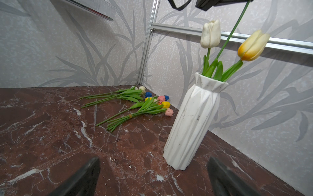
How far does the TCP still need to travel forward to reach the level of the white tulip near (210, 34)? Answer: 16.8 cm
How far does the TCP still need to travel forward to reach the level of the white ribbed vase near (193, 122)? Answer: 13.8 cm
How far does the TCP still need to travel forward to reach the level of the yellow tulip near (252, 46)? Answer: 14.9 cm
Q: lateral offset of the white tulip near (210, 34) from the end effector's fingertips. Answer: 11.0 cm to the right
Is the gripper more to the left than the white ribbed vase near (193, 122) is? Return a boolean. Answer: true
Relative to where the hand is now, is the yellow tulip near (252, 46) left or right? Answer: right
